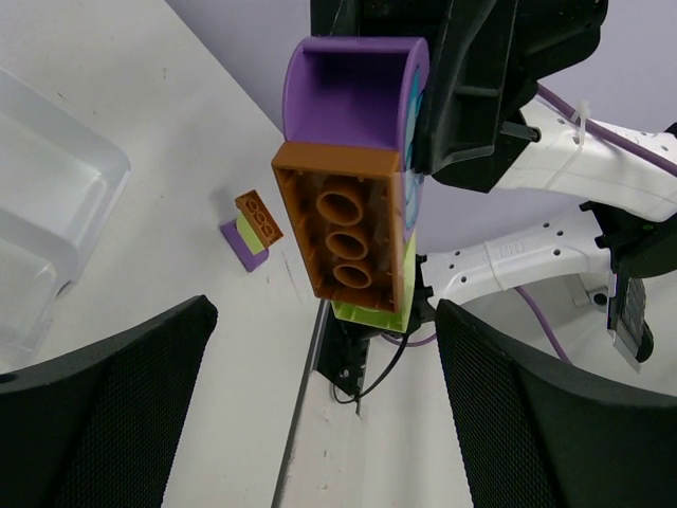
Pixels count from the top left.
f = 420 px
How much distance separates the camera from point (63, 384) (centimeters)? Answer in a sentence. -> From the lens, point (63, 384) is about 7.3 centimeters away.
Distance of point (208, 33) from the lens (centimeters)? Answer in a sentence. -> Seen from the camera, point (208, 33) lies at a depth of 61.0 centimeters.
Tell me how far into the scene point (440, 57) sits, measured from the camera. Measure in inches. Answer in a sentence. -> In camera coordinates, point (440, 57) has a depth of 4.8 inches.
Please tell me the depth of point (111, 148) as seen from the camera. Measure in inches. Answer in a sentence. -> The camera is separated from point (111, 148) by 14.1 inches.
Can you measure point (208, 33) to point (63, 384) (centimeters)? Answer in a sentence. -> The estimated distance from point (63, 384) to point (208, 33) is 65.9 centimeters.
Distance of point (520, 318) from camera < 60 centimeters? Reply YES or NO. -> NO
